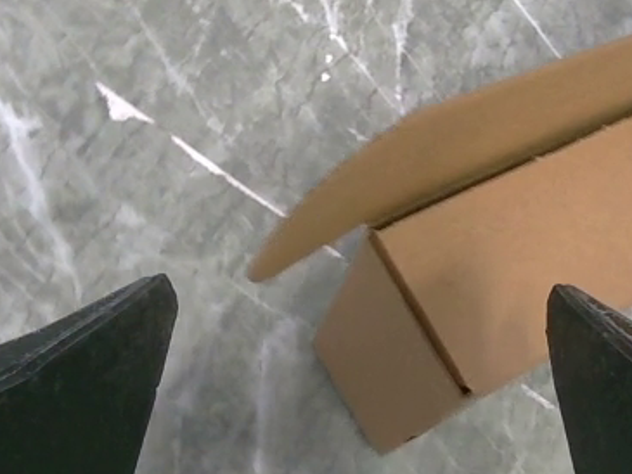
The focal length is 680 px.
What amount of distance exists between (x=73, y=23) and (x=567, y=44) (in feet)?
0.804

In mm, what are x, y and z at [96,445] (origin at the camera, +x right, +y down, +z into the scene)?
(-36, 35, 118)

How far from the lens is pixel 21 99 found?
279 millimetres

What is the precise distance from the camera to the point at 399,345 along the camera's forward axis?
0.640ft

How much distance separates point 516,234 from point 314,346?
0.102 m

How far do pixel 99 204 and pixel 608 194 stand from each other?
7.34 inches

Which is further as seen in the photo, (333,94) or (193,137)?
(333,94)

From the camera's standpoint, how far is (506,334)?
0.178 metres

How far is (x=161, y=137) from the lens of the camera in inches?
11.24

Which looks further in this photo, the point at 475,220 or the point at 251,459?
the point at 251,459

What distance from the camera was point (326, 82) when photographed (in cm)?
31.2

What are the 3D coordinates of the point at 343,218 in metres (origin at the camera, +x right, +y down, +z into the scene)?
(0.007, -0.005, 0.175)

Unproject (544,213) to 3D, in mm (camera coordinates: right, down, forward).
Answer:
(67, -7, 192)

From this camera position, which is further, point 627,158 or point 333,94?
point 333,94

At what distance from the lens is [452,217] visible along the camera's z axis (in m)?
0.187

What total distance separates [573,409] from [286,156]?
0.190 m

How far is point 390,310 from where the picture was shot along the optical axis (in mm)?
190

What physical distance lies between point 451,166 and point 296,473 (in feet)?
0.435

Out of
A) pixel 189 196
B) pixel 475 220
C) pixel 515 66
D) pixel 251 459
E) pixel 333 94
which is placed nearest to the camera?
pixel 475 220

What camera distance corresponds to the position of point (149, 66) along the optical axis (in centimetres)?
29.6

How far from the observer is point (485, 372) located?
0.173 meters

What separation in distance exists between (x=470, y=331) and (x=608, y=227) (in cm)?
5.7

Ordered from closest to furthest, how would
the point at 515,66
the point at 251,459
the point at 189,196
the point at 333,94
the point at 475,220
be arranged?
the point at 475,220 < the point at 251,459 < the point at 189,196 < the point at 333,94 < the point at 515,66
